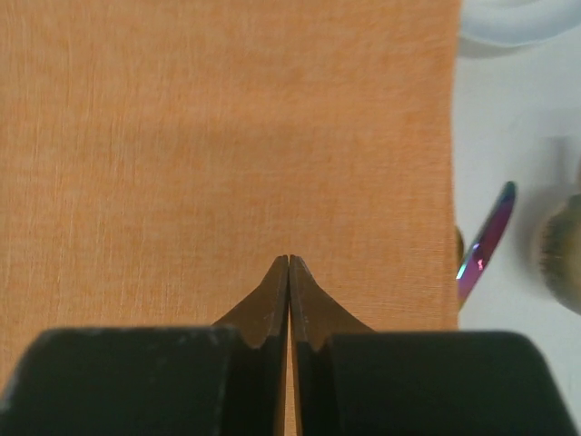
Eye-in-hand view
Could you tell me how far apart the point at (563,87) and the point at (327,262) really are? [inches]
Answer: 9.8 inches
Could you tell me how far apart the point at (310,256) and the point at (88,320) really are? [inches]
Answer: 7.1 inches
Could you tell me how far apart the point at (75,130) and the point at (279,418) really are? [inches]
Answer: 10.6 inches
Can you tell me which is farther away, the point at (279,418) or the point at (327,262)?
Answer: the point at (327,262)
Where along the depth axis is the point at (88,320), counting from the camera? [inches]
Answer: 10.8 inches
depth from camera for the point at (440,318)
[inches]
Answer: 11.1 inches
